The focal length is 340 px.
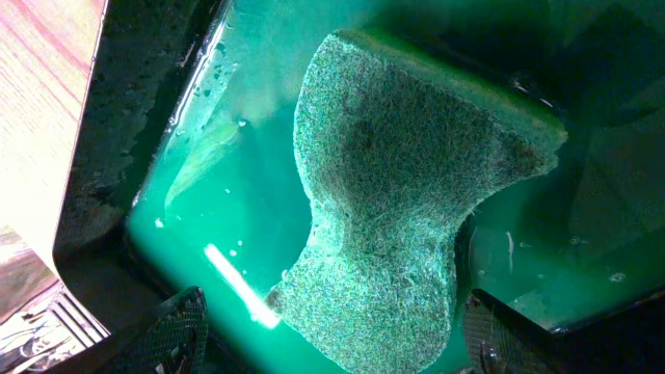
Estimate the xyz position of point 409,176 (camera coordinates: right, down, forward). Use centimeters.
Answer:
(2.1, -0.3, 9.4)

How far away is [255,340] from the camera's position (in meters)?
0.202

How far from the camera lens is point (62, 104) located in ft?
0.645

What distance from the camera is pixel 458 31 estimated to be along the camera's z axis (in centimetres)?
9.9

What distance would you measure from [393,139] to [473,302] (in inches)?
1.93

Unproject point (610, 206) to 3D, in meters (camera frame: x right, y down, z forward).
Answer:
(0.083, 0.006, 0.101)

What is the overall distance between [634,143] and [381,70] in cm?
7.4

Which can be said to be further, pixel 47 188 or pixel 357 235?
pixel 47 188

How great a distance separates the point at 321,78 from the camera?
9.5 centimetres

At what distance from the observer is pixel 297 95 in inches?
5.03

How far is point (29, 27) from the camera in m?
0.181

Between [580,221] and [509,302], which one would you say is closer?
[580,221]

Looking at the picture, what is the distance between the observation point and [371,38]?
0.299ft

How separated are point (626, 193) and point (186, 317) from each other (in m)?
0.128

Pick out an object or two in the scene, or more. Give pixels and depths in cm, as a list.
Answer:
- rectangular green tray (244,156): 14.9 cm

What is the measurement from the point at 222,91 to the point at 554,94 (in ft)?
0.389

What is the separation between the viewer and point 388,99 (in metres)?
0.088

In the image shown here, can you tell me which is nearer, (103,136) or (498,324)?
(498,324)
